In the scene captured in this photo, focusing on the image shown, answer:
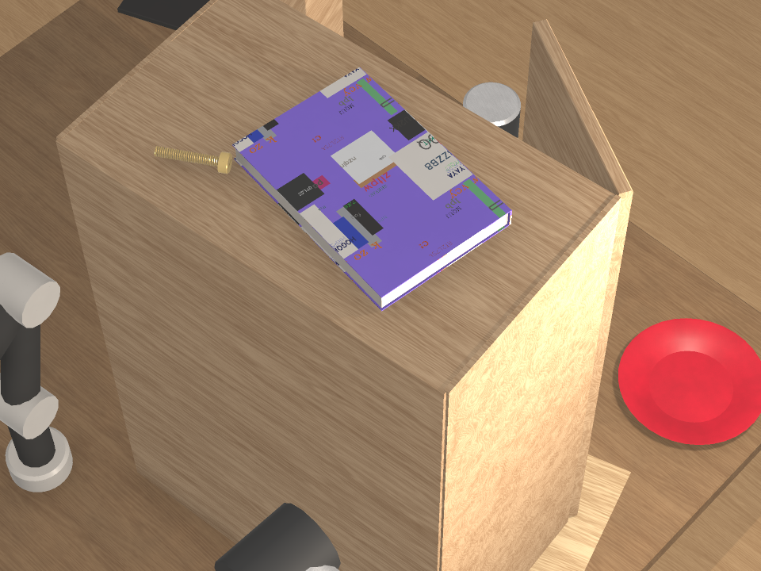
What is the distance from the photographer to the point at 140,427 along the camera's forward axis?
202.5cm

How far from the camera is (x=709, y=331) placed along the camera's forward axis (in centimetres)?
223.1

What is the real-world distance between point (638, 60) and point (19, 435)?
166.3 centimetres

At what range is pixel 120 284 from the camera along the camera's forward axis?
5.807ft

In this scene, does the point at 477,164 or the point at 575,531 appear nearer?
the point at 477,164

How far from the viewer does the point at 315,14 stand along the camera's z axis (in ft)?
6.536

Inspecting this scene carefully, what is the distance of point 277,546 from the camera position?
5.250 feet

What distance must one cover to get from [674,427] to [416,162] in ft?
2.320

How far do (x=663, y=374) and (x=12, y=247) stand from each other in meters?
0.842

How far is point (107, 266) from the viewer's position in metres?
1.761

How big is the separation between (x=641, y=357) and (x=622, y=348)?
31mm

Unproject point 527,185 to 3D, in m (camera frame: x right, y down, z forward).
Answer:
(0.130, -0.089, 1.602)

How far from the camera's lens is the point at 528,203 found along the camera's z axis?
1590 mm

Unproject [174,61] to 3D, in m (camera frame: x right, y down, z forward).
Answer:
(-0.191, -0.208, 1.688)

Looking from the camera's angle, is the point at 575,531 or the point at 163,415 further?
the point at 575,531

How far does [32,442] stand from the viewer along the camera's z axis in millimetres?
2062

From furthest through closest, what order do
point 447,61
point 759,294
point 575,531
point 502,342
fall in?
point 447,61
point 759,294
point 575,531
point 502,342
